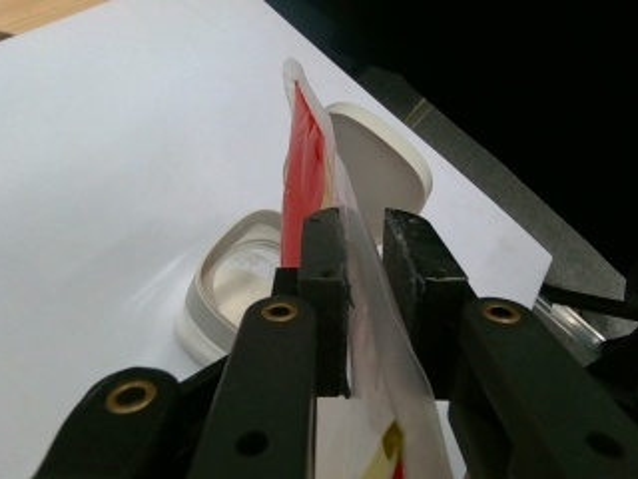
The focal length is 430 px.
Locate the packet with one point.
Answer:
[306, 150]

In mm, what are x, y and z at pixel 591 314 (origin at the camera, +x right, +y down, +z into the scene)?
(883, 242, 1394)

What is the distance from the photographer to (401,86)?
53.93 inches

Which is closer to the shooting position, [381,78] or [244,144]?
[244,144]

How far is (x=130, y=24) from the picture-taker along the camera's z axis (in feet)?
1.314

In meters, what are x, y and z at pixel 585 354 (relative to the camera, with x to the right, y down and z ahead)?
(0.838, 0.361, 1.352)

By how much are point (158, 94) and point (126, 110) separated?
3.3 cm

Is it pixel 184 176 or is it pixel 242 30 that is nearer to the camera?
pixel 184 176

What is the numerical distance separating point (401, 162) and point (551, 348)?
0.149 meters

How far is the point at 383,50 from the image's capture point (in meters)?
1.234

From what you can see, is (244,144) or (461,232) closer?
(244,144)

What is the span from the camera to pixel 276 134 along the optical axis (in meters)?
0.408

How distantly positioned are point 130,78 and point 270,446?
39.8cm

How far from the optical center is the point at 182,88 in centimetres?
39.1

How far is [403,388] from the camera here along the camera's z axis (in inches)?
3.07

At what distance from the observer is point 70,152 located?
32.7 centimetres

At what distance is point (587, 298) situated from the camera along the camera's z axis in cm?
129.6

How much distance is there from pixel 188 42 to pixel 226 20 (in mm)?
56
